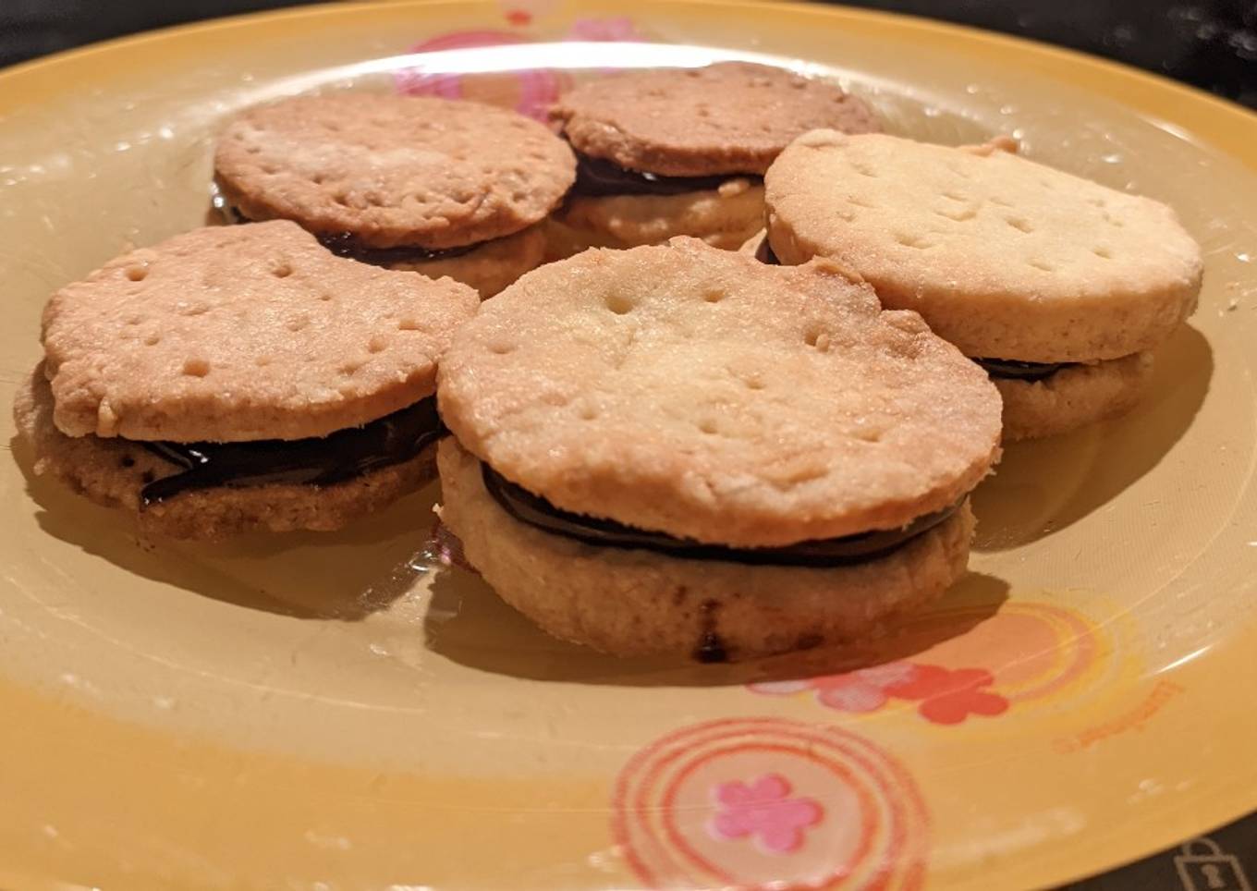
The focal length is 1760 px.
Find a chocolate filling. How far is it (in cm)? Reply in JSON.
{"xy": [702, 551], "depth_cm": 16.4}
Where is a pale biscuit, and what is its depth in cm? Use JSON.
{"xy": [716, 397], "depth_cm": 16.8}
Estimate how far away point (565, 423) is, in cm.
16.4
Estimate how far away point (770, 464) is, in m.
0.16
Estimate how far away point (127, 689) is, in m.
0.16
